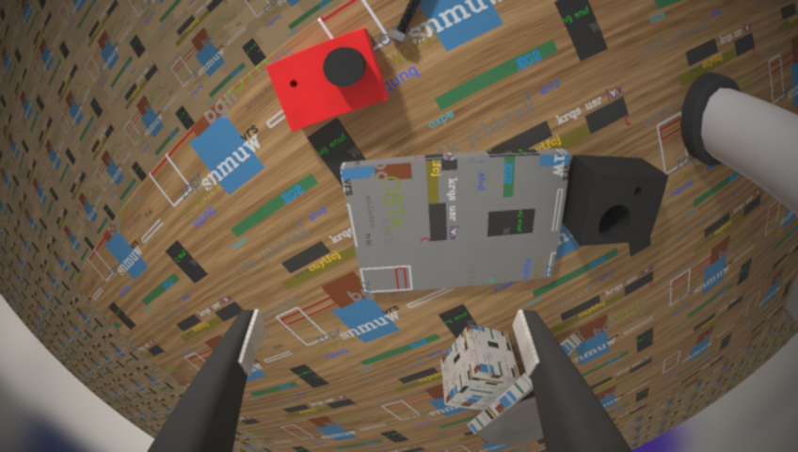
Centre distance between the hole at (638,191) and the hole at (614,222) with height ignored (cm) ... 3.1 centimetres
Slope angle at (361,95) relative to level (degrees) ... 0°
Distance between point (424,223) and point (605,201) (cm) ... 14.3 centimetres
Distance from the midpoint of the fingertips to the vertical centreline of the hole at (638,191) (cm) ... 18.8 centimetres
